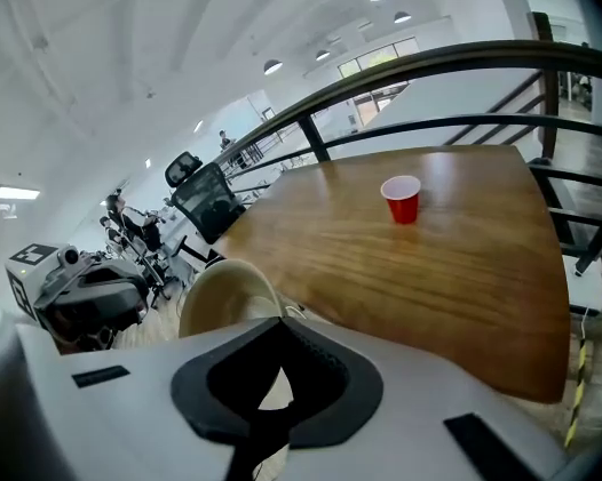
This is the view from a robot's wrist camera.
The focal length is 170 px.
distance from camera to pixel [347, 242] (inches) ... 14.6
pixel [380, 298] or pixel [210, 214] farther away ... pixel [210, 214]
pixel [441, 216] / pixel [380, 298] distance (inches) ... 8.2
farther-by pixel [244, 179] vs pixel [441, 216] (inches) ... 176.8
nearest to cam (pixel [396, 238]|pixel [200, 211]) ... pixel [396, 238]
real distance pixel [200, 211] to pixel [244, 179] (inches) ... 155.3
